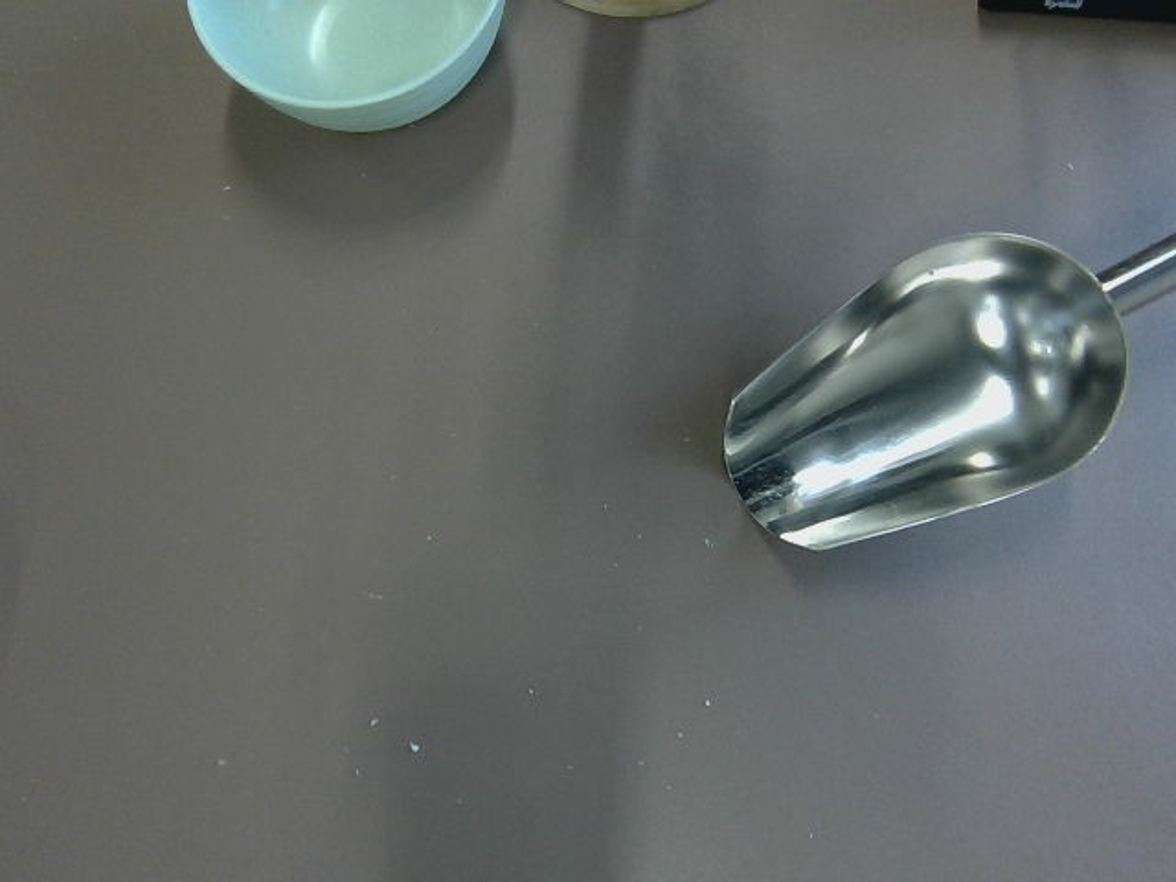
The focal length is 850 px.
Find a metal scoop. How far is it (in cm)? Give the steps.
Location: (969, 375)
Edges: (919, 255), (1000, 499)
Size in pixels = sqrt((1000 - 919)^2 + (499 - 255)^2) = 257 px
Actual size ≈ 9.8 cm
Distance = focal length * actual size / size in pixels = 850 * 9.8 / 257 = 32.4 cm
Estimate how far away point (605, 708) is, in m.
0.34
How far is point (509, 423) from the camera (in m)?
0.36
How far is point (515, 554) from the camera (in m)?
0.35
